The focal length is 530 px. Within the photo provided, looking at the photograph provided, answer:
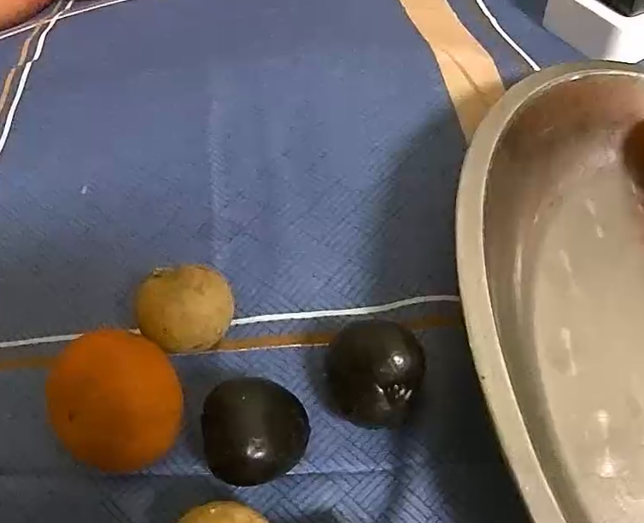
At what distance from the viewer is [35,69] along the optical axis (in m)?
0.239

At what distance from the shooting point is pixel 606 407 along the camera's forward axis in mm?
136

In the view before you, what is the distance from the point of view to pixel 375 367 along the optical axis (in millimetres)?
123

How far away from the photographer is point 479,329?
11.4 centimetres

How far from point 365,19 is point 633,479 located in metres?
0.221

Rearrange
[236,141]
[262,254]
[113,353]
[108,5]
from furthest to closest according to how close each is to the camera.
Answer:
[108,5], [236,141], [262,254], [113,353]

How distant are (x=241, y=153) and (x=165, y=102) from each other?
0.162 ft

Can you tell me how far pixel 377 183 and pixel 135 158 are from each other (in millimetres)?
90

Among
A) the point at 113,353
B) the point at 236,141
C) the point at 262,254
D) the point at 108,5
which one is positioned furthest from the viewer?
the point at 108,5

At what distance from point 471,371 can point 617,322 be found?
5.8 centimetres

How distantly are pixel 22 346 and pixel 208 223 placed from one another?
7.3cm

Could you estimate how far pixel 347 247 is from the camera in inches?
6.43

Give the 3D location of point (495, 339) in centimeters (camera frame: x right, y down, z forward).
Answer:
(3.9, 1.5, 11.3)

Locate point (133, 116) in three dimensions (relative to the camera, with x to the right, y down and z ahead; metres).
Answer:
(-0.075, -0.064, 0.205)

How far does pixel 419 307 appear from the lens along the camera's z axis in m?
0.152

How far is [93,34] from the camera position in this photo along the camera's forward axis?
0.252m

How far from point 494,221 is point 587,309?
0.153 feet

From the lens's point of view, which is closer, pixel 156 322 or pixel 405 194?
pixel 156 322

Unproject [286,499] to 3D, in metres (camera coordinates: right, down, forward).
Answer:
(-0.008, 0.059, 0.122)

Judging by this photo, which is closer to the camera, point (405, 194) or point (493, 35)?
point (405, 194)

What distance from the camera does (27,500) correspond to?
120mm

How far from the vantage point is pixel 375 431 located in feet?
0.432

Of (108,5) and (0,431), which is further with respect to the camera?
(108,5)
